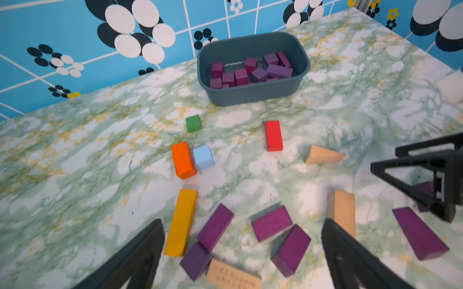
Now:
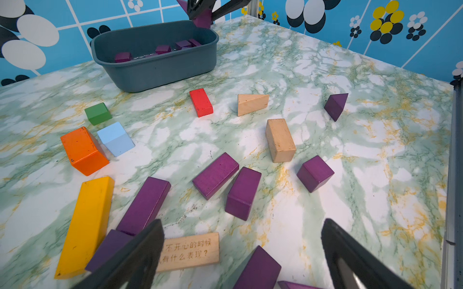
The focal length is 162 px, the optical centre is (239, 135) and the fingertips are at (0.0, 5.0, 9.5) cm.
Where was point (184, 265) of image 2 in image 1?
out of view
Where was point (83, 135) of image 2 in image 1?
[184, 150]
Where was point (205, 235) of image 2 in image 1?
[252, 277]
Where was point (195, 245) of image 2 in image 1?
[243, 280]
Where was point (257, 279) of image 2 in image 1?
out of view
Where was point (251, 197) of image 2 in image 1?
[296, 264]
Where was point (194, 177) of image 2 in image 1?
[252, 214]
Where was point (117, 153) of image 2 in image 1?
[202, 167]
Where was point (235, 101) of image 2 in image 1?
[306, 144]
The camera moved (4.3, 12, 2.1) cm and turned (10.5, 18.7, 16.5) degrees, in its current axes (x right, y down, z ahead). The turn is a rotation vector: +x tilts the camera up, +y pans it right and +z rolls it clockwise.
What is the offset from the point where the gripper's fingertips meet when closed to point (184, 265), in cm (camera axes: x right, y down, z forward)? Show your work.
In image 1: out of view, so can't triangulate
Estimated depth ≈ 15.4 cm
Right of the camera ≈ -5.2 cm
Down from the camera ≈ 11.6 cm
Offset = (right, down, depth) - fingertips = (-5.2, 11.6, 15.4) - (0.0, 5.0, 9.5) = (-5.2, 6.6, 5.9) cm
Between the fingers? no
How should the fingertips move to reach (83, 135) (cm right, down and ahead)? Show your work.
In image 1: (184, 150)
Lens distortion: small
Corrected for the turn = (184, 150) rotated by (-10.5, -18.7, -16.5) degrees = (124, 214)
Parallax in y = 214 - 135 = 79 px
Pixels from centre = 214 - 135 = 79 px
Depth = (focal length × move down - pixels from centre × move ahead) / parallax = (162 × 12 - 79 × 2.1) / 79 = (1944 - 165.9) / 79 = 1778.1 / 79 = 22.5 cm
Right of the camera = (x - centre x) × depth / focal length = (83 - 239) × 22.5 / 162 = -21.7 cm
Down from the camera = (y - centre y) × depth / focal length = (135 - 135) × 22.5 / 162 = 0.0 cm
Offset = (right, down, depth) - fingertips = (-21.7, 0.0, 22.5) - (0.0, 5.0, 9.5) = (-21.7, -5.0, 13.0) cm
Between the fingers? no
